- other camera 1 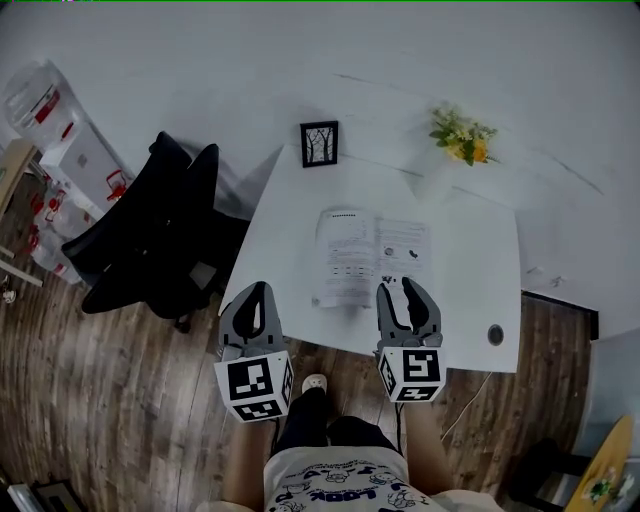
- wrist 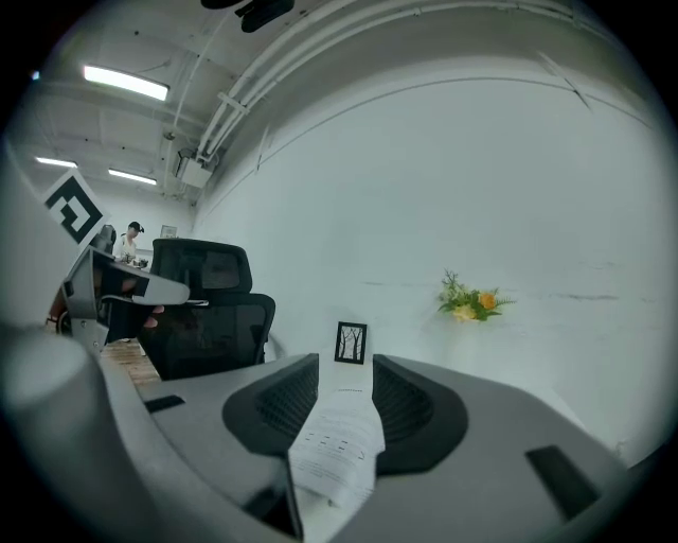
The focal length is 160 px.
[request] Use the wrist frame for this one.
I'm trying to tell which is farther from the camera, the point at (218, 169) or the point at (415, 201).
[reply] The point at (218, 169).
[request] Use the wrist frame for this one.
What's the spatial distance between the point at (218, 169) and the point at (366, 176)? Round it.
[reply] 3.73 m.
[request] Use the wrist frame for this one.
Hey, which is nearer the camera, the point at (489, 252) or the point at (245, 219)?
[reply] The point at (489, 252).
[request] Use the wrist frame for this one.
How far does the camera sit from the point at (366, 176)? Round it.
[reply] 0.67 m.
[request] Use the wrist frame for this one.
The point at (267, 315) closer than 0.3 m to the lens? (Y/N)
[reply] N.
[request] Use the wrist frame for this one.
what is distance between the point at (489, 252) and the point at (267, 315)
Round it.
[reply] 0.78 m.
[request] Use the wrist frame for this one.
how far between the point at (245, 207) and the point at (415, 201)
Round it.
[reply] 1.54 m.
